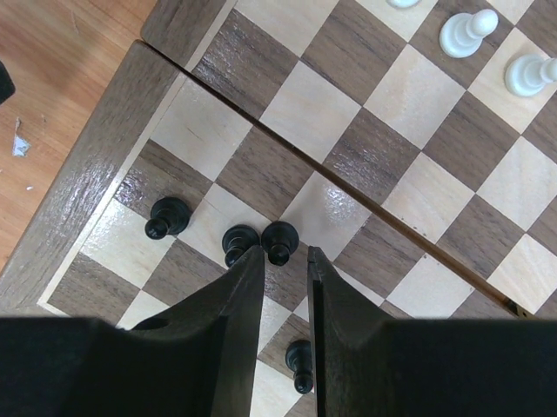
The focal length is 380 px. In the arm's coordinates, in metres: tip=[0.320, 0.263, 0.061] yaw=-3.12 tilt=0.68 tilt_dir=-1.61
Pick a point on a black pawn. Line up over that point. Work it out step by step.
Black pawn: at (281, 236)
Spot straight below the gripper: (285, 255)
Offset right in the picture ~ -0.002 m
Offset up in the picture ~ 0.006 m
Picture right, in the arm's axes = (cos(yaw), sin(yaw)) = (cos(-3.12), sin(-3.12)) = (-1.000, -0.022)
Picture up, in the arm's axes = (-sin(yaw), cos(yaw)) = (0.022, -1.000)
Move = offset right * picture right + offset up * picture up = -0.002 * (-1.000, -0.022) + 0.006 * (0.022, -1.000) = (0.002, -0.006) m
New position = tip + move = (0.320, 0.263) + (0.002, -0.006) = (0.322, 0.257) m
Distance to move = sqrt(0.002**2 + (-0.006)**2) = 0.006 m
Already lined up (within 0.02 m)? 0.006 < 0.02, so yes
